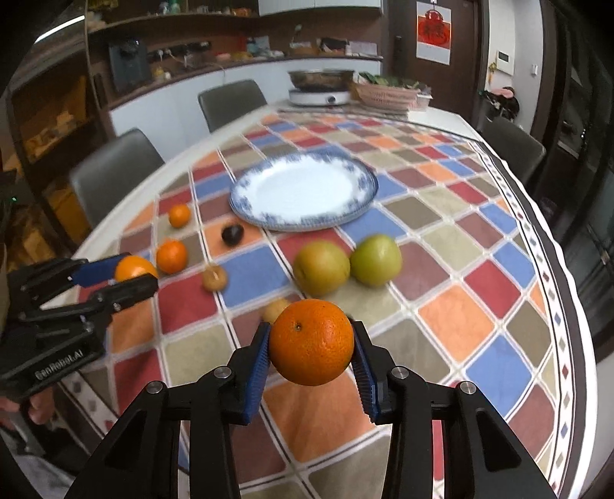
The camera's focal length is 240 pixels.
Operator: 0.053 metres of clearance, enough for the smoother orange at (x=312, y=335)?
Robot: Yes
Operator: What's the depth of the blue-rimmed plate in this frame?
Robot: 0.336 metres
